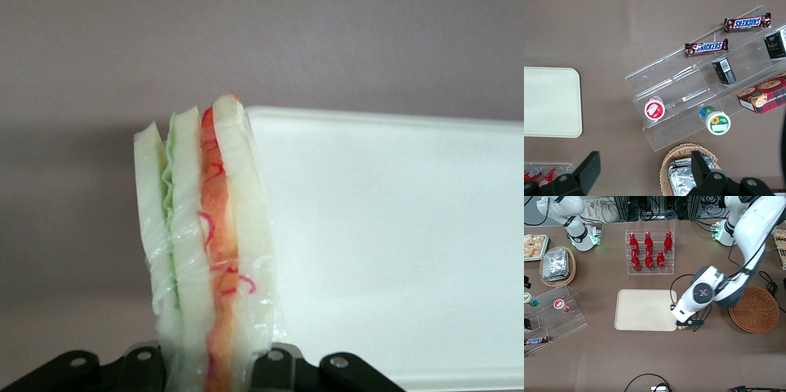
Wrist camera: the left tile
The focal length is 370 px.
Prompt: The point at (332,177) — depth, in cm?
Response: 31.1

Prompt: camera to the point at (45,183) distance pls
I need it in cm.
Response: 28.2

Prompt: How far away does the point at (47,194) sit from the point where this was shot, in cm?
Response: 28.5

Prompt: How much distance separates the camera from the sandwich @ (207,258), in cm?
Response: 11.9

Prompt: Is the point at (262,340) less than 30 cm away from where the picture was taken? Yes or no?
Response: yes

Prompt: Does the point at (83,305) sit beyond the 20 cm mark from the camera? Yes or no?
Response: yes

